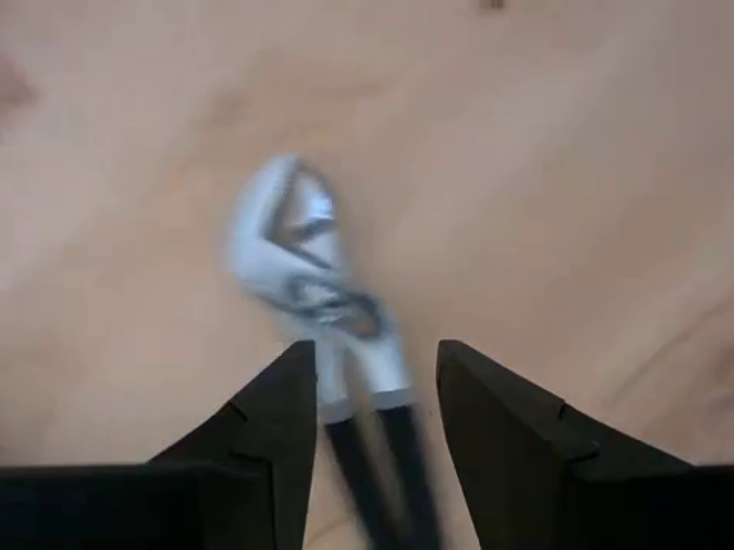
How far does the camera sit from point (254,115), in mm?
It's roughly 178 millimetres from the lens.

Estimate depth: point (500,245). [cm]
Estimated at 18.5 centimetres.

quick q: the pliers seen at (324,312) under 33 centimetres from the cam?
Yes.

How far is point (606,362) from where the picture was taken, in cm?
18.8 centimetres, roughly.

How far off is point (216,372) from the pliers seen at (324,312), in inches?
Estimated: 1.9 inches.

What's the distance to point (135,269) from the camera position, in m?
The depth is 0.176 metres.

